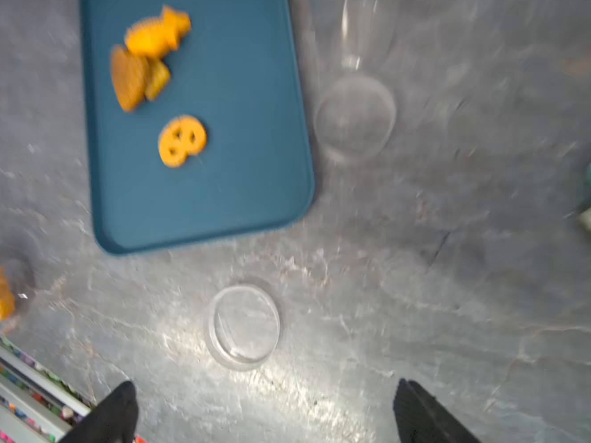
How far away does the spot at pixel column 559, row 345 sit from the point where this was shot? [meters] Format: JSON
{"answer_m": 0.223}
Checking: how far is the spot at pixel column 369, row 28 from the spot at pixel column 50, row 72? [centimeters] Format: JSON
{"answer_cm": 35.0}
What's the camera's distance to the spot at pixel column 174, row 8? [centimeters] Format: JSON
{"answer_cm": 30.2}
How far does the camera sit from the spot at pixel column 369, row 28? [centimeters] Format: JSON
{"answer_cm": 26.9}
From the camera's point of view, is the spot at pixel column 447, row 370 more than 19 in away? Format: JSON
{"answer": false}
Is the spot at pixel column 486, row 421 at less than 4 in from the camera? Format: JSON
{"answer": false}
